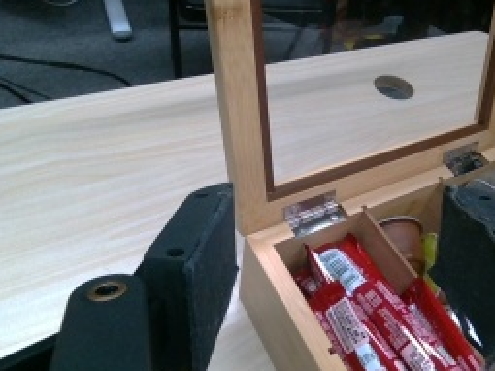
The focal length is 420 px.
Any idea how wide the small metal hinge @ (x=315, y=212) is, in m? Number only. 0.019
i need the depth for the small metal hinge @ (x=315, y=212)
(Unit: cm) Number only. 26.4
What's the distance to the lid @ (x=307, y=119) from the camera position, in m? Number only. 0.244
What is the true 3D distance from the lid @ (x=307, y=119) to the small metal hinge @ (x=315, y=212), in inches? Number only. 2.3
